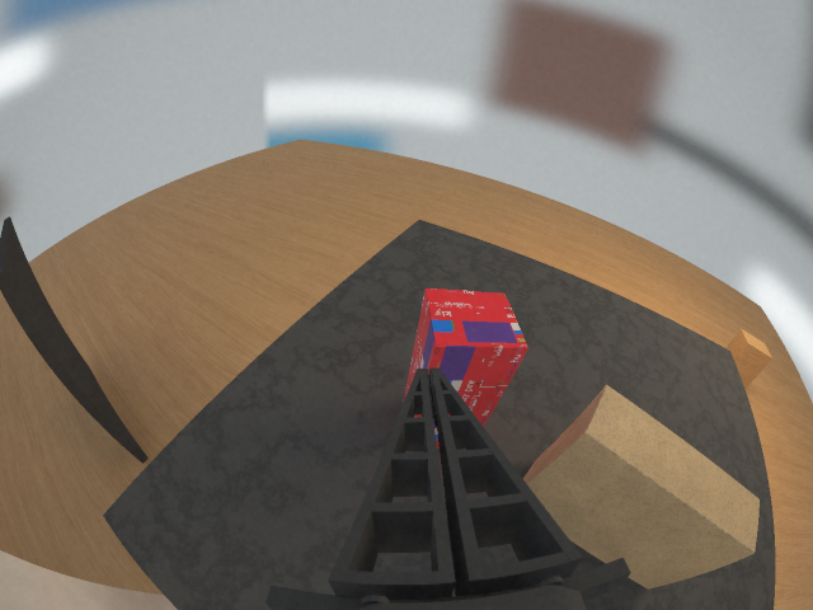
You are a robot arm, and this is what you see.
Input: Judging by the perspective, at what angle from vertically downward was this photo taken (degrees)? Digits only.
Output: 50
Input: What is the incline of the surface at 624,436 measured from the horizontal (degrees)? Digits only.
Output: 0
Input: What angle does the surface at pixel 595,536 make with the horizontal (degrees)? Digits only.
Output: 90
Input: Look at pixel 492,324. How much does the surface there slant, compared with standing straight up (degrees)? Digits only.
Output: 90
